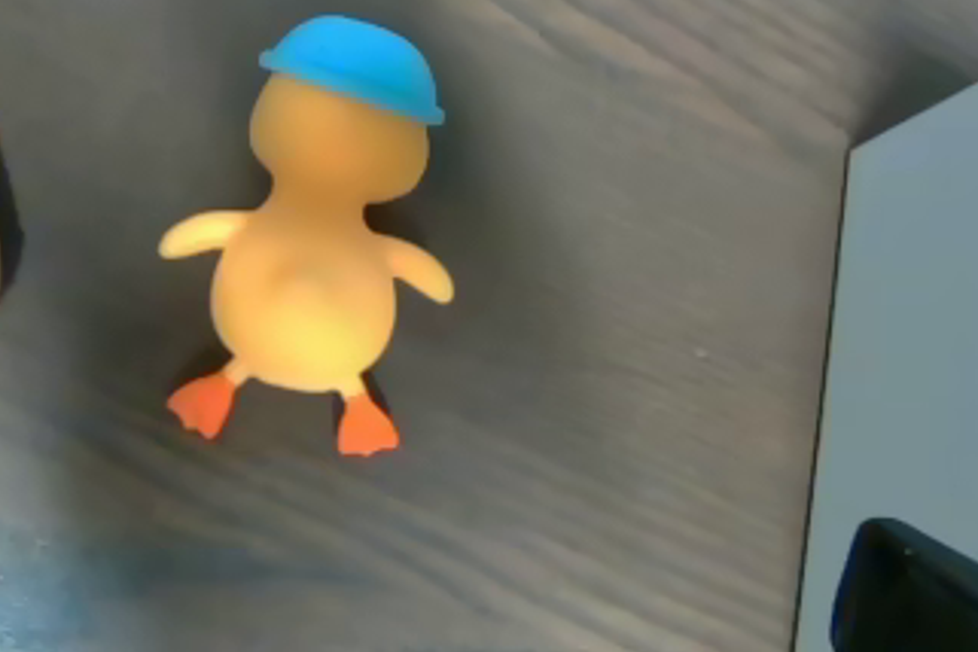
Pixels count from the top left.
Measure the sideways offset of the blue cap at [339, 53] from the jaws. [millimeters]
left: 3 millimeters
From this vantage point, how far off is the blue cap at [339, 53]? [millimeters]
around 264 millimeters
